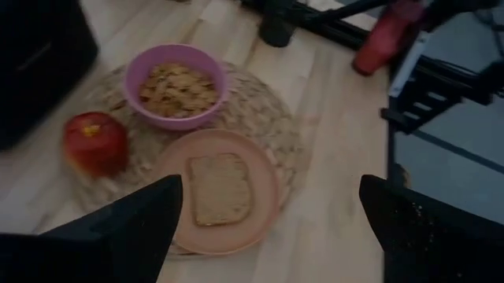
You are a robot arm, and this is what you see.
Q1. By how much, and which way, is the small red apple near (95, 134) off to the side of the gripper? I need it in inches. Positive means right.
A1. -7.8

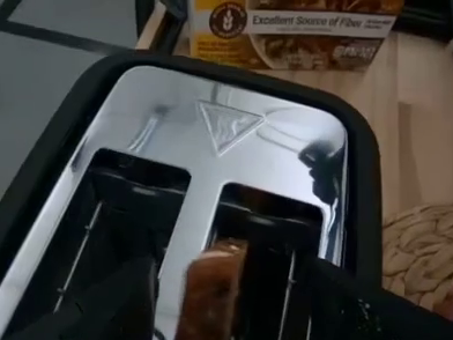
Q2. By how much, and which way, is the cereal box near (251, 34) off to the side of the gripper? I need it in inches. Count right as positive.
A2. 1.4

